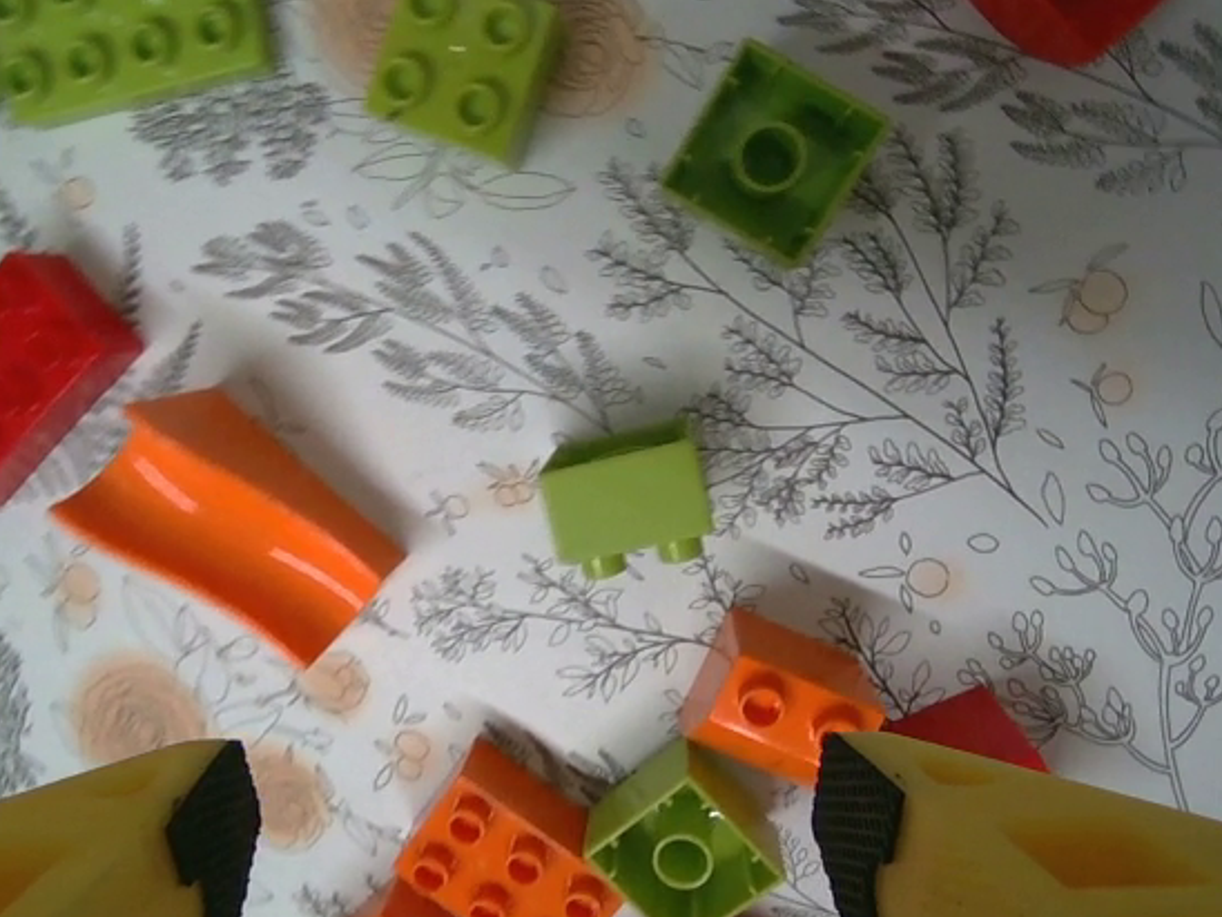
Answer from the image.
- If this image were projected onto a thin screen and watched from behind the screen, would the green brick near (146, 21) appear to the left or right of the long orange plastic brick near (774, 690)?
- Right
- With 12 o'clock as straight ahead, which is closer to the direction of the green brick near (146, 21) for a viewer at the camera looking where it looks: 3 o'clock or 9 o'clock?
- 9 o'clock
